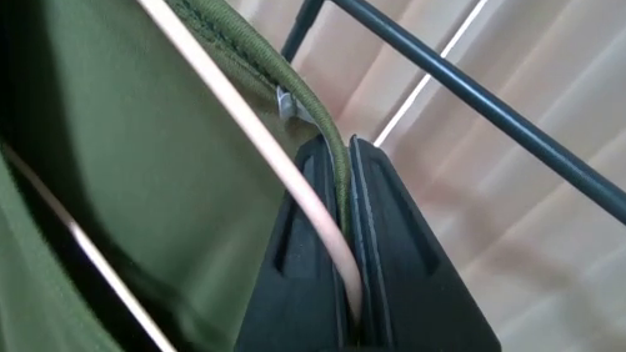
1. If I'm looking through this camera, how far away is the spot at 435,6?
56.9cm
2. Compute the depth of the spot at 621,69 in camera coordinates.
48.7cm
3. Estimate the real-world distance between the spot at 451,187 and the spot at 356,45.
27.8cm
